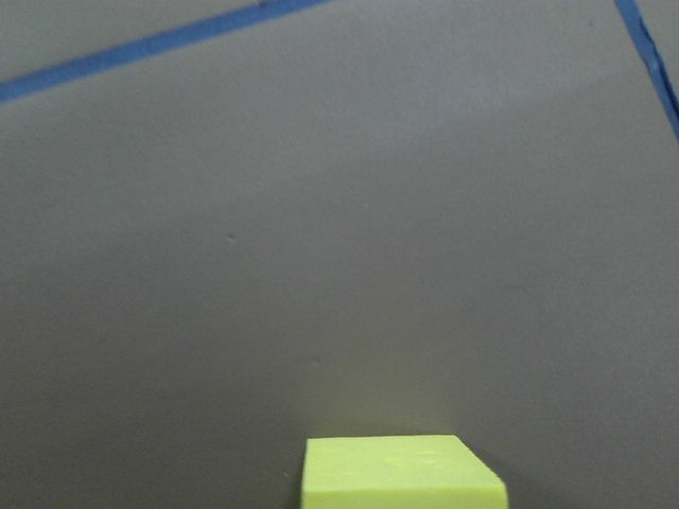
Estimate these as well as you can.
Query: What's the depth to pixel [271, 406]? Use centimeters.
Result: roughly 20.8 cm
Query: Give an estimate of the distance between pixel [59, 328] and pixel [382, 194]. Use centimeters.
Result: roughly 15.0 cm
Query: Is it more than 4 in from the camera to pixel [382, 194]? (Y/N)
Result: Y
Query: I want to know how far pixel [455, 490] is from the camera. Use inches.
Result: roughly 5.8 in
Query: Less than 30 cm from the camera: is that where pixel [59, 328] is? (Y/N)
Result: Y
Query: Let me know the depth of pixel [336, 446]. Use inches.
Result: roughly 7.7 in
